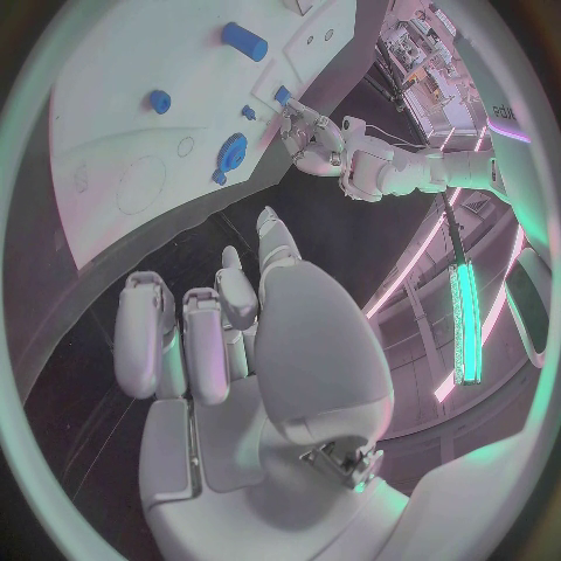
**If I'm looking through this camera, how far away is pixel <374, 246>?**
1.096 m

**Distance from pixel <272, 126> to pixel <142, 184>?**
0.275 m

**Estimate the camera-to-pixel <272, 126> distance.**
0.275 m

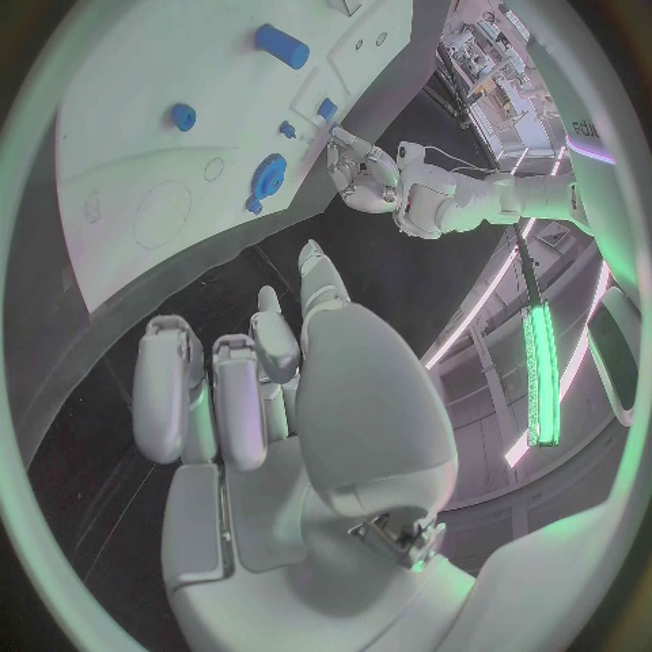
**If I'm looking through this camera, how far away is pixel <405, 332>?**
1.176 m

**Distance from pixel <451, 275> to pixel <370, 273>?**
0.618 m

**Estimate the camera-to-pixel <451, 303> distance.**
1.128 m

